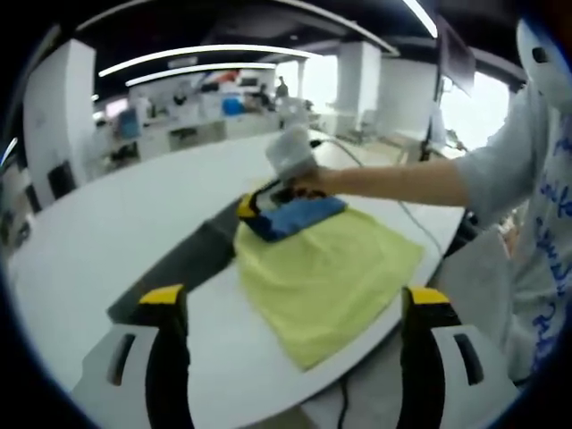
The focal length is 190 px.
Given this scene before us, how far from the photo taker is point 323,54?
4.210 meters

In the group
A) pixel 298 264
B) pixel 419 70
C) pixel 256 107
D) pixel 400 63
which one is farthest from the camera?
pixel 400 63

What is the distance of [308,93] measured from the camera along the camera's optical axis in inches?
201.59

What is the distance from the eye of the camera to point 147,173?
0.673 m

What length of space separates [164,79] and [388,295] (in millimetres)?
7030

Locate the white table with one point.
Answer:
[134, 206]

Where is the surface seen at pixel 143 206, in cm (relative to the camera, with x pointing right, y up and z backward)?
(-47.6, 0.7, -46.8)

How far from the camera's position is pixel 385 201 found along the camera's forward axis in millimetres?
555

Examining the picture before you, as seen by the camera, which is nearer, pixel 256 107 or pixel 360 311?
pixel 360 311

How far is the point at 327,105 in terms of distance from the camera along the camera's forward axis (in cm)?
461.1

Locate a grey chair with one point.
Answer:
[475, 277]

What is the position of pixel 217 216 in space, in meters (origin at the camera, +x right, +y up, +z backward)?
(-0.190, -0.019, -0.454)

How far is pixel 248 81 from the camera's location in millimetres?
4290

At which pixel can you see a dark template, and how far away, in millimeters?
(188,262), 328 millimeters

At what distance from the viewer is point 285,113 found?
2.540 meters

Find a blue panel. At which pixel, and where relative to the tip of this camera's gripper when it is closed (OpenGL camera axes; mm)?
[299,217], offset (19, 30, -339)

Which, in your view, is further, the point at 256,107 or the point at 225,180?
the point at 256,107

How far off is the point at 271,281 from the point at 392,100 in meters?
5.439

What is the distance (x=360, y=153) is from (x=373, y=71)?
13.681 feet

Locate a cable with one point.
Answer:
[357, 161]

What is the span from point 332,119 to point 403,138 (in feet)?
4.291

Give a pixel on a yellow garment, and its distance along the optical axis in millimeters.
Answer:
(327, 273), 332 millimeters

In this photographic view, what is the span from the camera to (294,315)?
258 mm
